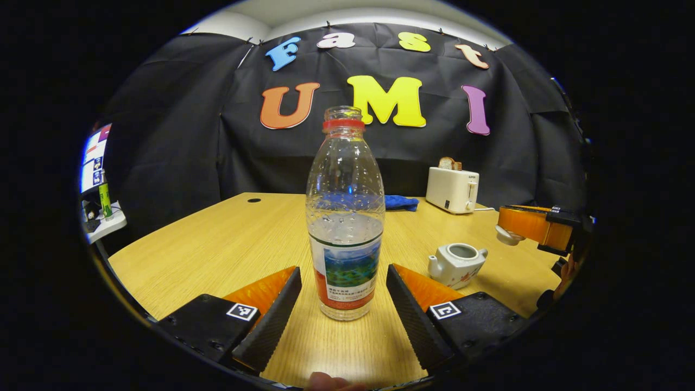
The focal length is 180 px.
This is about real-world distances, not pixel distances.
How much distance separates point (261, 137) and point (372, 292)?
0.802 metres

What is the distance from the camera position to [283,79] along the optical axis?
63.5 centimetres

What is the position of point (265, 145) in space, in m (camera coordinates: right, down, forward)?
(-0.372, -0.273, 0.689)

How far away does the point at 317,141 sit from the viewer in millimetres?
681

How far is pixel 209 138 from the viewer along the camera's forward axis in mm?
619

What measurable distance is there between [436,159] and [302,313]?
0.733 m

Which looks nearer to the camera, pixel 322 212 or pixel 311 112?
pixel 322 212

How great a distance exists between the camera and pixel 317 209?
0.113 m

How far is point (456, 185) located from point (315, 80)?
2.595ft

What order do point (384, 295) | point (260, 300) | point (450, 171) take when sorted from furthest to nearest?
1. point (450, 171)
2. point (384, 295)
3. point (260, 300)

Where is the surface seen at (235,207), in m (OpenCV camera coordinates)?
(-0.383, 0.034, 0.508)

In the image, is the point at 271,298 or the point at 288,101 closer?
the point at 271,298

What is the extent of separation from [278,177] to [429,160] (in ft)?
2.143

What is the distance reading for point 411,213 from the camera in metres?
0.511

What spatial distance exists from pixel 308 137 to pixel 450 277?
28.33 inches

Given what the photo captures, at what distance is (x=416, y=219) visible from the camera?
459 millimetres

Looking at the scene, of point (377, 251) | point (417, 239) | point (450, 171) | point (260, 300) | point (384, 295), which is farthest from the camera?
point (450, 171)

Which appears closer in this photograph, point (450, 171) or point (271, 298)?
point (271, 298)

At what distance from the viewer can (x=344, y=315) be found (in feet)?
0.454

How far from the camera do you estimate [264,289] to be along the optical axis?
0.096 metres

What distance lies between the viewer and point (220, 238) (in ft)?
0.963

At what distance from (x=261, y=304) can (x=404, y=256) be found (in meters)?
0.251

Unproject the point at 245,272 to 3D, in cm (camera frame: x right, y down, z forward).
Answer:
(-15.3, 12.6, 20.6)
